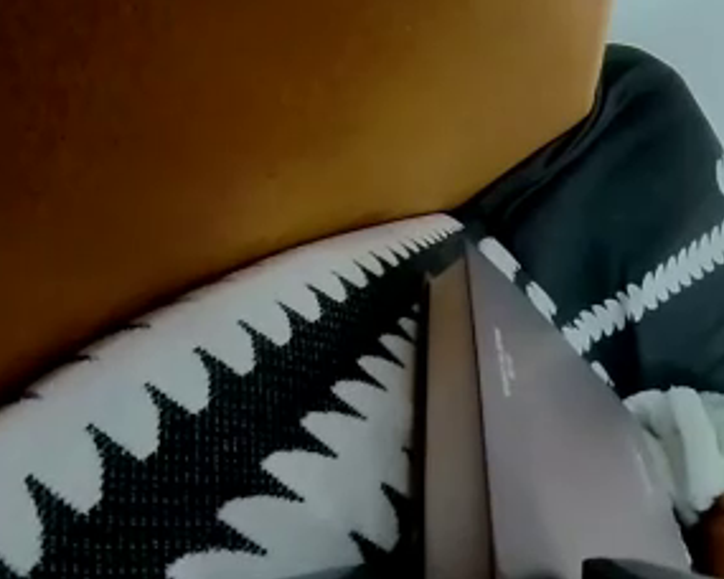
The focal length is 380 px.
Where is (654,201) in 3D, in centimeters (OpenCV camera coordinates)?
(31.0, -11.2, 34.6)

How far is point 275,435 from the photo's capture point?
0.329ft

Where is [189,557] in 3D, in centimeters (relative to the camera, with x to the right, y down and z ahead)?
(-4.1, 5.5, 7.1)

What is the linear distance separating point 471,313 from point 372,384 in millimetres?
41

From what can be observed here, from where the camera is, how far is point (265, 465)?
93 millimetres

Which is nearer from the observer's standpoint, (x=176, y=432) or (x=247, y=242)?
(x=176, y=432)

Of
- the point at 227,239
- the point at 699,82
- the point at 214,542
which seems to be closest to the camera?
the point at 214,542

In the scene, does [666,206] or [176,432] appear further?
[666,206]

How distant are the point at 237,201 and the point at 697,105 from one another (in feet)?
1.69

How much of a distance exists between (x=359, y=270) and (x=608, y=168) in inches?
13.33

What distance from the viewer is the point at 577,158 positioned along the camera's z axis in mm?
354

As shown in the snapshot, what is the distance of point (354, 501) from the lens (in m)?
0.10

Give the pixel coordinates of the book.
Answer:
(524, 450)

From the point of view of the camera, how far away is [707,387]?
1.115 feet

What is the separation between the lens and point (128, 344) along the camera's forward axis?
0.338 feet

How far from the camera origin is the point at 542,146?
1.107 feet

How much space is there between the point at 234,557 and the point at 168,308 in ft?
0.24

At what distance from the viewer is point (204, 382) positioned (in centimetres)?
10.1
